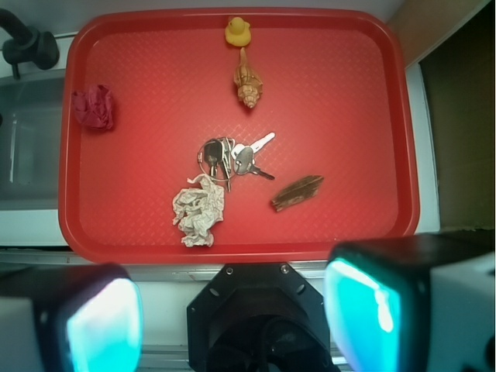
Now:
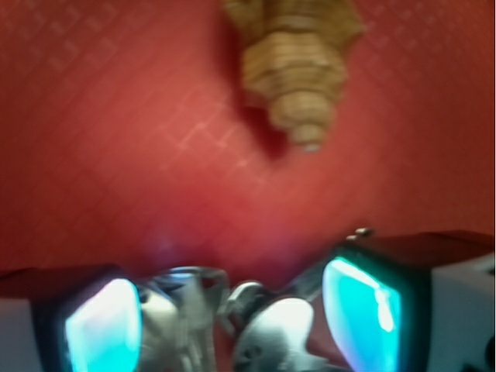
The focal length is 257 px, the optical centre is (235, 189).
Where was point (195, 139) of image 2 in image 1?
[227, 109]
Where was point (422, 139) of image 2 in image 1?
[292, 111]
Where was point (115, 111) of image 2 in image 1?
[208, 102]
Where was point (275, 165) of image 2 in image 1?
[247, 116]
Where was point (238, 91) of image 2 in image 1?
[238, 98]
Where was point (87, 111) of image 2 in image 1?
[201, 102]
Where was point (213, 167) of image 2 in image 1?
[231, 116]
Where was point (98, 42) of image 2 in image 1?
[204, 85]
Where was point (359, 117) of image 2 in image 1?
[271, 105]
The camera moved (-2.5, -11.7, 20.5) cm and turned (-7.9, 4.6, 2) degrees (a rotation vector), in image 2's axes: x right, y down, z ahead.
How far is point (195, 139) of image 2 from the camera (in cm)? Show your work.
Same point in image 1: (227, 109)
Lens distortion: small
Corrected for the turn = (227, 109) rotated by (7.9, -4.6, -2) degrees = (202, 68)
Disparity in y = 68 − 139 = -71 px
Pixels from centre = 68 − 189 = -121 px
Depth = (focal length × move down − pixels from centre × move ahead) ÷ disparity = (257 × (-11.7) − (-121) × 20.5) ÷ (-71) = (-3006.9 − (-2480.5)) ÷ (-71) = -526.4 ÷ (-71) = 7.4 cm
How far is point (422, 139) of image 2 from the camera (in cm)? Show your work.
Same point in image 1: (292, 111)
Lens distortion: too large to triangulate
Depth by eye ≈ 8.3 cm
